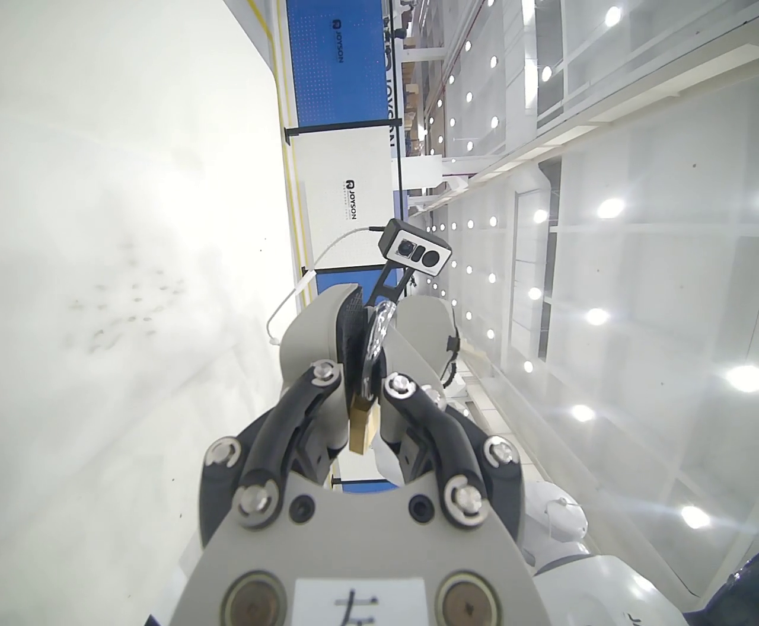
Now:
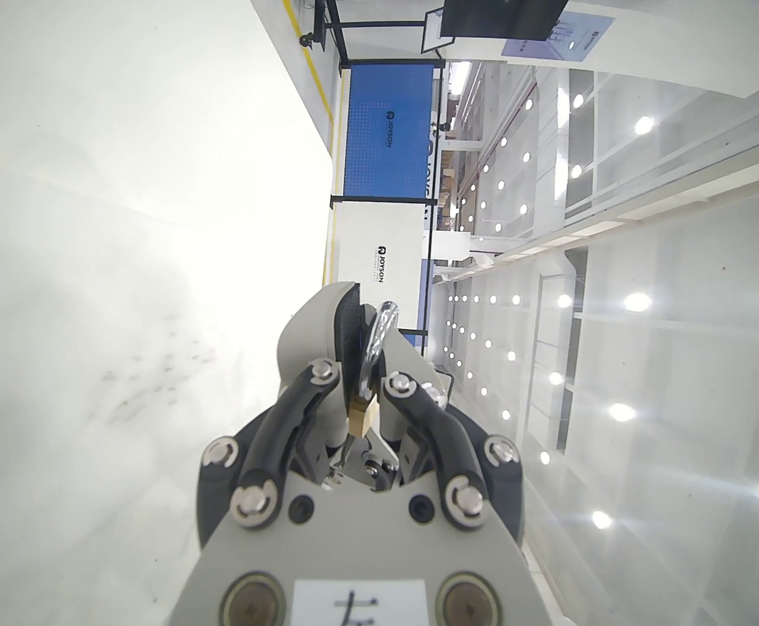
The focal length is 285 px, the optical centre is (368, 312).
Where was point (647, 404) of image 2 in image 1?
[620, 306]
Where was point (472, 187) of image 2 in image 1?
[438, 103]
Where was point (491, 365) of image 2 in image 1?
[474, 290]
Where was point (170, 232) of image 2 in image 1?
[103, 154]
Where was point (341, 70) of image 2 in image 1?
out of view
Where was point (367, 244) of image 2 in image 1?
[334, 180]
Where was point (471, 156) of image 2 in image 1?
[434, 67]
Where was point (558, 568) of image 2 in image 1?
[547, 458]
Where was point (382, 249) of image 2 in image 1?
[350, 183]
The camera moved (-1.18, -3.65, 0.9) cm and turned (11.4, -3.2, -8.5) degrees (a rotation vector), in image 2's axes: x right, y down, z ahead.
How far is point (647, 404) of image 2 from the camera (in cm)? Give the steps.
Match in image 1: (620, 306)
Lens distortion: too large to triangulate
Depth by eye ≈ 446.8 cm
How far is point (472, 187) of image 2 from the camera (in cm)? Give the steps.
Match in image 1: (438, 103)
Lens distortion: too large to triangulate
Depth by eye ≈ 864.1 cm
